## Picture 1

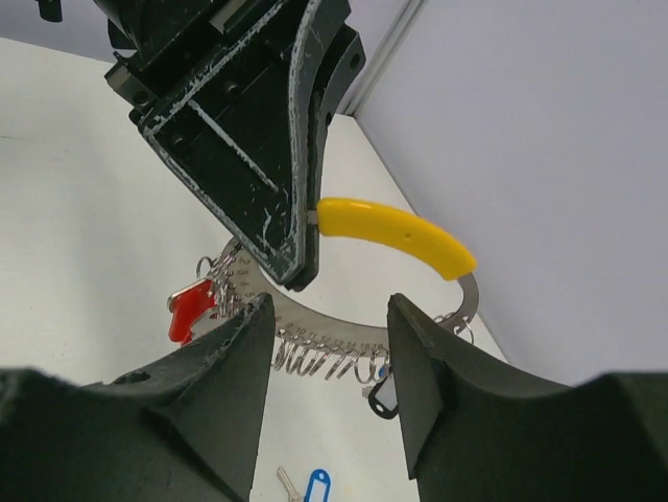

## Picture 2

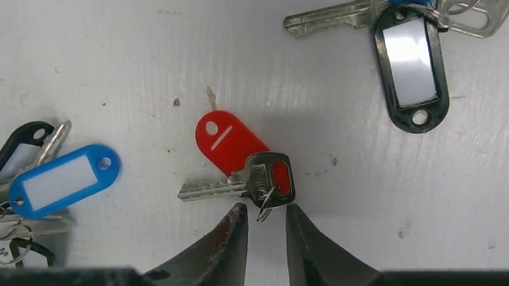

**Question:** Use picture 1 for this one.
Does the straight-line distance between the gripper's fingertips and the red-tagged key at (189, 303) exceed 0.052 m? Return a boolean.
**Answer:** True

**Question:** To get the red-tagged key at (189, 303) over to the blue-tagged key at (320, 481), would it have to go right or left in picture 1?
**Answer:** Right.

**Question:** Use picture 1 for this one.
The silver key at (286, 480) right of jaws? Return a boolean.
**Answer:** False

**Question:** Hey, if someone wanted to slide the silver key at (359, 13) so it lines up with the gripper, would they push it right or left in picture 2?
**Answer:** Left.

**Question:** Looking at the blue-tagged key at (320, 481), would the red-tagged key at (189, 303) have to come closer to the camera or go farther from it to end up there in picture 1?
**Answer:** Farther.

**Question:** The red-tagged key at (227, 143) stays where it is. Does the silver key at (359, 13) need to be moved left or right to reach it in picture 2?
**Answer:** Left.

